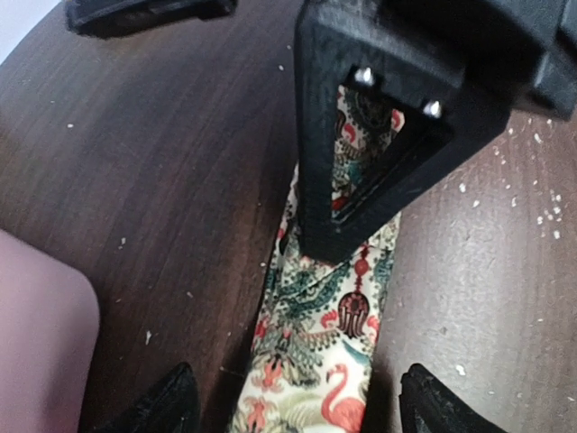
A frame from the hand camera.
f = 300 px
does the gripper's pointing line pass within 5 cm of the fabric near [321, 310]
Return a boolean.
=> true
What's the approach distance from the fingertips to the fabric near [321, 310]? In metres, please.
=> 0.014
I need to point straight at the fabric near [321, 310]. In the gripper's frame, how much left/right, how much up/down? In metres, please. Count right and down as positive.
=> [0.007, -0.021]
